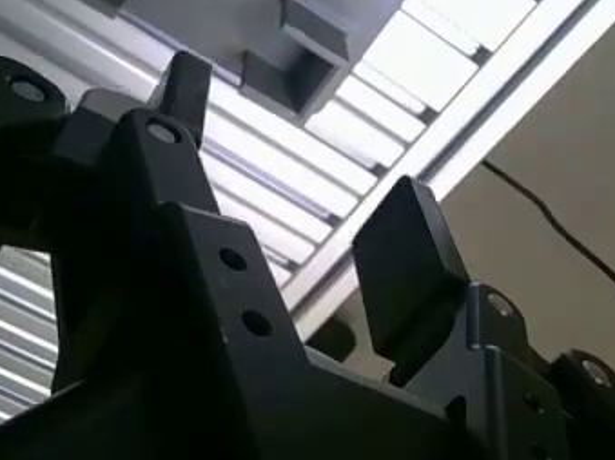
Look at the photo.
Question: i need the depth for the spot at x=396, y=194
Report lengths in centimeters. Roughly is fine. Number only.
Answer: 15

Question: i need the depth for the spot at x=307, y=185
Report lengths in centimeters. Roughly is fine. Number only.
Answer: 39

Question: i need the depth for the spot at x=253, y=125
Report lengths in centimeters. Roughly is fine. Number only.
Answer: 37

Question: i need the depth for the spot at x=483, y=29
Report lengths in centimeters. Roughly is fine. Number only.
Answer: 34

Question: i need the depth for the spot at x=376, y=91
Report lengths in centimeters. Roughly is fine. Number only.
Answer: 36

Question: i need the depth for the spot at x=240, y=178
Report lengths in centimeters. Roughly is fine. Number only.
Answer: 39

